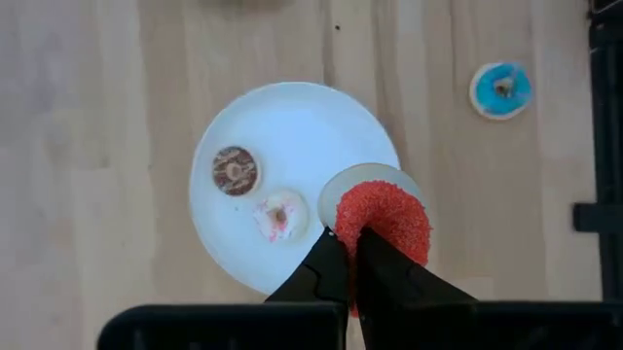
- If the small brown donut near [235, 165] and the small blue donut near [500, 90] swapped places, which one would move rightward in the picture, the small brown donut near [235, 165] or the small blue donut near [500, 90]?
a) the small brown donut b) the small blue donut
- a
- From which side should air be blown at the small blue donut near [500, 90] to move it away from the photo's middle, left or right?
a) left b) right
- a
